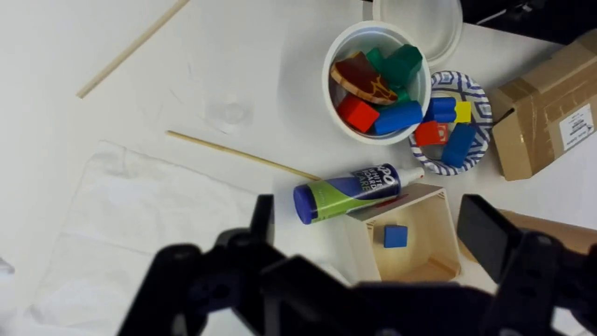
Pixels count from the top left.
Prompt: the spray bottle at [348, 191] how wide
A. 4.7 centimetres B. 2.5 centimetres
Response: A.

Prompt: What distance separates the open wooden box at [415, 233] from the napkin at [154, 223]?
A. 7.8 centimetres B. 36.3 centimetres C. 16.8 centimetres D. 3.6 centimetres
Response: B.

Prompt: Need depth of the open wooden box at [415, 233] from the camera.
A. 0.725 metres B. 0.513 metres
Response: B.

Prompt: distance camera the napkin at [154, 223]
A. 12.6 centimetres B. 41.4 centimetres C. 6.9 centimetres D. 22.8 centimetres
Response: B.

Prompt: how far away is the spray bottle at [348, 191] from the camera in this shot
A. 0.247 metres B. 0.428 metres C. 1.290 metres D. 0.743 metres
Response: B.

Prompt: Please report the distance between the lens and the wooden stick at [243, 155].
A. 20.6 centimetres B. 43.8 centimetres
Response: B.

